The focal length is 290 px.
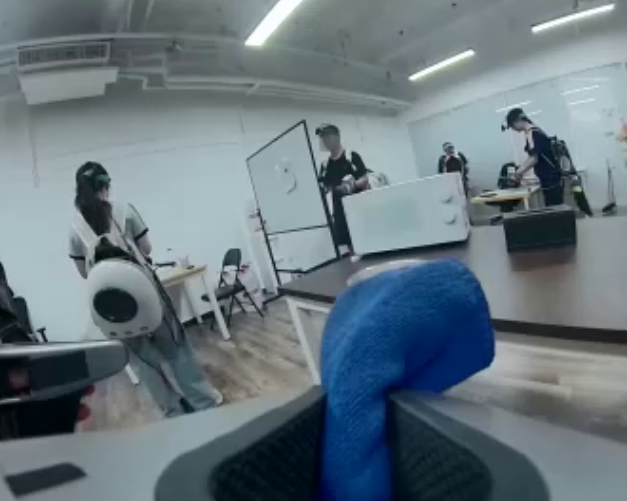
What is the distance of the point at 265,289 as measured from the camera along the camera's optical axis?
3.874 metres

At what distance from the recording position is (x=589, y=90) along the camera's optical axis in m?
2.851

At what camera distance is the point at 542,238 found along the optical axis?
2.145ft

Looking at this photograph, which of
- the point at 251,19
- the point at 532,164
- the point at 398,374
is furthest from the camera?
the point at 251,19

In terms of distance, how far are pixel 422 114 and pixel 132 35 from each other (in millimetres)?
5244

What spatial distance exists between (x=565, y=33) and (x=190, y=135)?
593.5cm

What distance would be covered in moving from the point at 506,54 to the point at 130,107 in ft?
19.328

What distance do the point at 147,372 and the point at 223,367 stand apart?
27.89 inches

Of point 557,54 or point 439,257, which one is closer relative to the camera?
point 439,257

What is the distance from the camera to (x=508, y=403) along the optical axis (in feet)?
3.349

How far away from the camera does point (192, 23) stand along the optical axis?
2853 mm

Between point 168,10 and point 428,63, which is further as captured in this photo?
point 428,63

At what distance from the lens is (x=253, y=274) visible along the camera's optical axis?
3.786m

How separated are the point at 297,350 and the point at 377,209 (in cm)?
149.2

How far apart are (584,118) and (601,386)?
4.596 m

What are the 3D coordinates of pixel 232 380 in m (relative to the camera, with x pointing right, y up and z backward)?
(-0.596, -0.931, -1.962)

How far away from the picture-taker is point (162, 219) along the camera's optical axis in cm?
324.7

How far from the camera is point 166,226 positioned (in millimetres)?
3269

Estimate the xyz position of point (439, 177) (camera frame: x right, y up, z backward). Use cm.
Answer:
(43.6, 25.8, -91.6)

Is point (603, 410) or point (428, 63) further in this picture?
point (428, 63)

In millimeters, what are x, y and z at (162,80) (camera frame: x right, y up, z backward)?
(-1807, 1945, -2914)

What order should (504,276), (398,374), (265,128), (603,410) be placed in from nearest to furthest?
(398,374)
(504,276)
(603,410)
(265,128)

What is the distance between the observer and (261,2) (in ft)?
9.039
